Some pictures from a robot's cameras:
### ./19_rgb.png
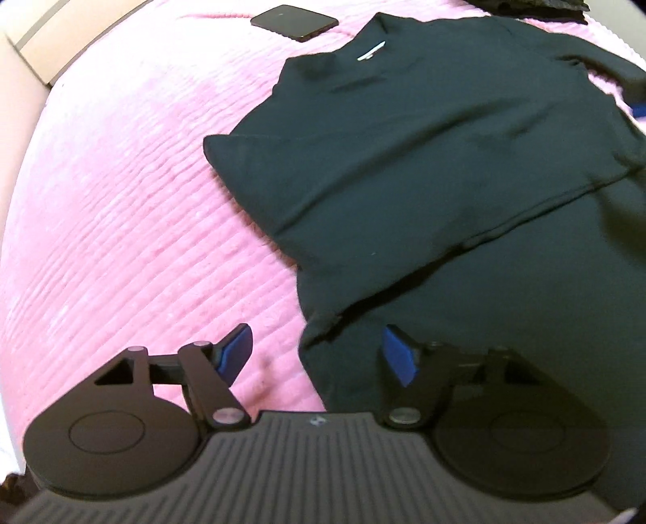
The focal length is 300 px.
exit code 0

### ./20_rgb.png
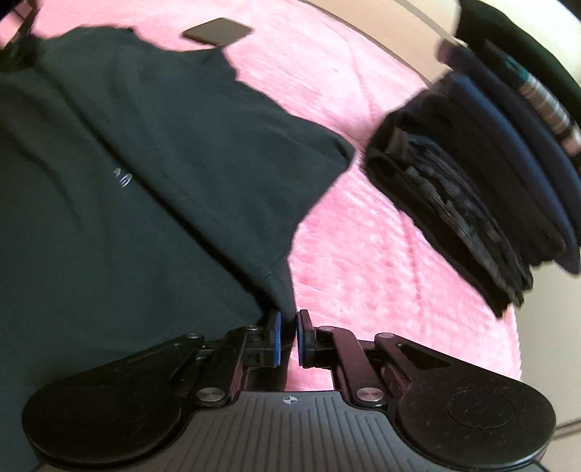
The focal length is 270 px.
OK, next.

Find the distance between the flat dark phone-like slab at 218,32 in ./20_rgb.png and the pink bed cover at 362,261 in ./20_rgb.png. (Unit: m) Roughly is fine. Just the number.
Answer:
0.42
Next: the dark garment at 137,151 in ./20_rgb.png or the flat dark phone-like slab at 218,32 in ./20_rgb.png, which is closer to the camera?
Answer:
dark garment
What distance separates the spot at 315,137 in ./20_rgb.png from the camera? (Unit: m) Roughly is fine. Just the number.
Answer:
0.27
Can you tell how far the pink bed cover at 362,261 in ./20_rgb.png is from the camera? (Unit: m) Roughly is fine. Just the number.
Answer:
0.23
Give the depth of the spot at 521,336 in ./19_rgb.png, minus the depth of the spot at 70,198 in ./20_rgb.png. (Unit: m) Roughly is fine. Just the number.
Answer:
0.04
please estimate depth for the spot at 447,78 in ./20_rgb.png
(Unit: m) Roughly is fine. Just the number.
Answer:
0.23
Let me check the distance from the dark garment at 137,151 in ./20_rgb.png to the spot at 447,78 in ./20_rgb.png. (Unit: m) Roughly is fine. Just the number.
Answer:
0.33
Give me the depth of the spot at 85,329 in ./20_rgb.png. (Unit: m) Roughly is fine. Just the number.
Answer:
0.10
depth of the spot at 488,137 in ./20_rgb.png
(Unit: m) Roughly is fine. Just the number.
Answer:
0.24
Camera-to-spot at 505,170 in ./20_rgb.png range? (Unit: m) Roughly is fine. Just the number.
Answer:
0.25
